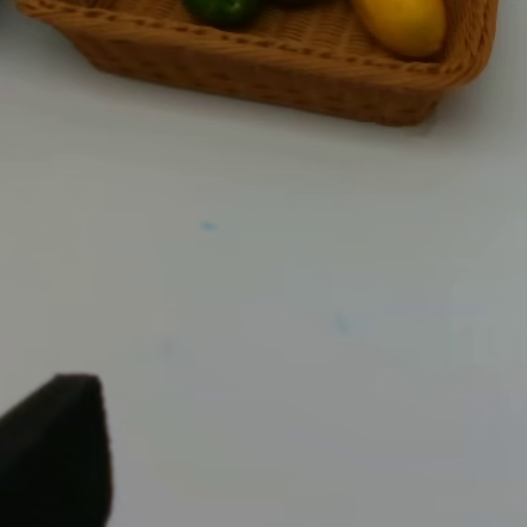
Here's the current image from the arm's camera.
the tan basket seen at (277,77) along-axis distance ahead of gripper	42 centimetres
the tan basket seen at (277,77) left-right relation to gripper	Left
